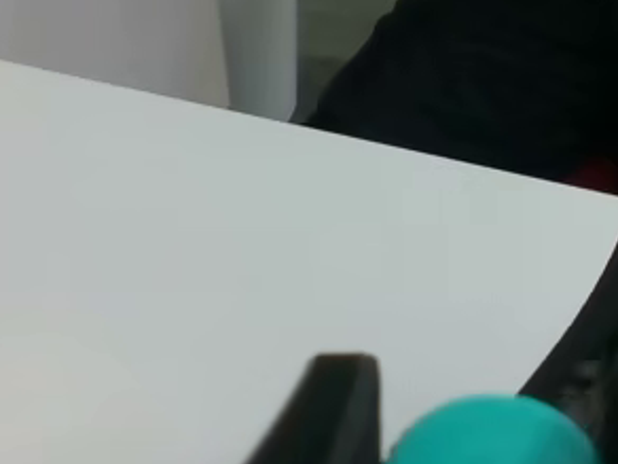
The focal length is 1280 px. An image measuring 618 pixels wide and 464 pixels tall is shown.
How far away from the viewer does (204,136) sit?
695 millimetres

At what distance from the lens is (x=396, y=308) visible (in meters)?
0.589

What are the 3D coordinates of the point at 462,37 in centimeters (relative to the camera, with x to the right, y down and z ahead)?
(10.8, -13.8, 90.2)

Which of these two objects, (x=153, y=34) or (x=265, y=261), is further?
(x=153, y=34)

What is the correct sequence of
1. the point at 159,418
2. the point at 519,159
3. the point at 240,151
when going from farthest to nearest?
the point at 519,159, the point at 240,151, the point at 159,418

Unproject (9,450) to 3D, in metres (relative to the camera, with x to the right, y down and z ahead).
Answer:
(-0.118, 0.086, 0.542)

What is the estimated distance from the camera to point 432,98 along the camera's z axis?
877 mm

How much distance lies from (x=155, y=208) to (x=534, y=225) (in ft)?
0.615

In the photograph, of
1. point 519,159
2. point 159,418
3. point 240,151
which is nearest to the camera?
point 159,418

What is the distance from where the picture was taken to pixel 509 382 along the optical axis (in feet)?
1.812

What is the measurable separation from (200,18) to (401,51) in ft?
0.564

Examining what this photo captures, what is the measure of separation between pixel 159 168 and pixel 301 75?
902mm

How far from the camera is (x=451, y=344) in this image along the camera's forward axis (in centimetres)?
57.0

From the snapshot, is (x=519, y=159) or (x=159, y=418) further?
(x=519, y=159)

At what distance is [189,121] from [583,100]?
0.321 metres

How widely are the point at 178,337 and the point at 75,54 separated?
0.330m

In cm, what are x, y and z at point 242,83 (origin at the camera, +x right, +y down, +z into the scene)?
(-6.8, -15.0, 130.7)

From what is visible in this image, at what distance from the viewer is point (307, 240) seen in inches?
24.69

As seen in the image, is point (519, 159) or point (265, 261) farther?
point (519, 159)

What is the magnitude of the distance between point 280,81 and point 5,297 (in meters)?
0.798

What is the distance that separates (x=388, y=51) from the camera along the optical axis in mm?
911

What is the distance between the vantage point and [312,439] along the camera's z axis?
104mm

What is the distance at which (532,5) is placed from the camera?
91.5 centimetres
